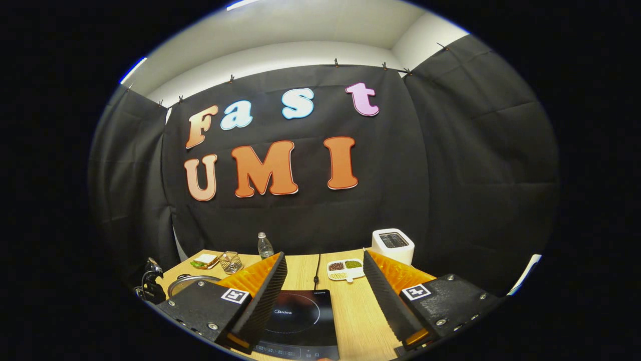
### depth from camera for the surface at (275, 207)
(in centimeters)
80.2 centimeters

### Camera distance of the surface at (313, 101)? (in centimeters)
80.4 centimeters

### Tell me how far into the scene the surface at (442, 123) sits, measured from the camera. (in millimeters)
708 millimeters

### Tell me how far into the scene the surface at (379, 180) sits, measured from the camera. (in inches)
32.1 inches

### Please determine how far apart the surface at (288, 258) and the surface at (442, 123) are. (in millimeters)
1254 millimeters

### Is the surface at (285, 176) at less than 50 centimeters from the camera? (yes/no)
no

